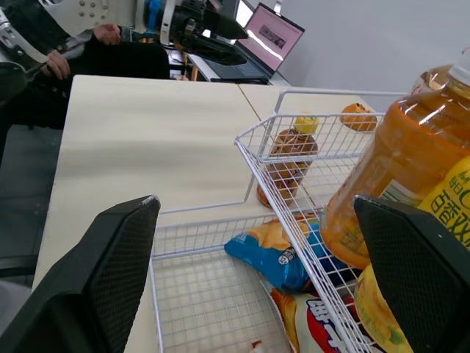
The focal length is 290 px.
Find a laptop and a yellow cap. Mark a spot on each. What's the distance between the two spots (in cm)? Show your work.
Laptop: at (275, 34), depth ≈ 113.5 cm
Yellow cap: at (305, 125), depth ≈ 36.4 cm
Gap across the image ≈ 50.3 cm
Depth gap = 113.5 − 36.4 = 77.1 cm
Straight-line distance = √(gap across the image² + depth gap²) = √(50.3² + 77.1²) = 92.1 cm
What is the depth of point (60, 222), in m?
0.354
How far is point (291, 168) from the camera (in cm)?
38.0
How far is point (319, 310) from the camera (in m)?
0.252
